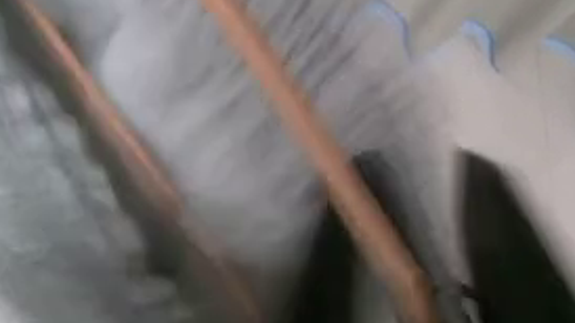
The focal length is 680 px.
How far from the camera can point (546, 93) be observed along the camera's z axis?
1444mm

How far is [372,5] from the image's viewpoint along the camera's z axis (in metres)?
1.36

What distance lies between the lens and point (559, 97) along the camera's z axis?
145.0 centimetres

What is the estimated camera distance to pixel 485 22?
4.343 ft
